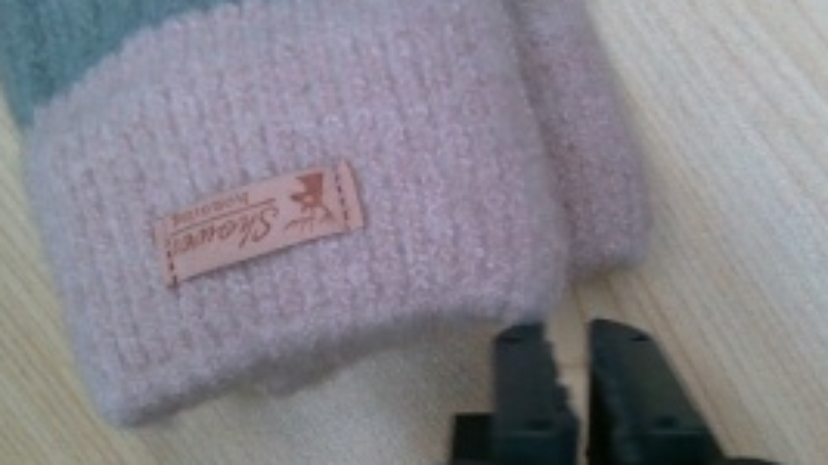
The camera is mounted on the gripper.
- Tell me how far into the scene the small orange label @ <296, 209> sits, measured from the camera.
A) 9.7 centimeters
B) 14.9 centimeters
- A)
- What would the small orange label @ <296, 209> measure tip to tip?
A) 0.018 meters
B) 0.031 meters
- B)
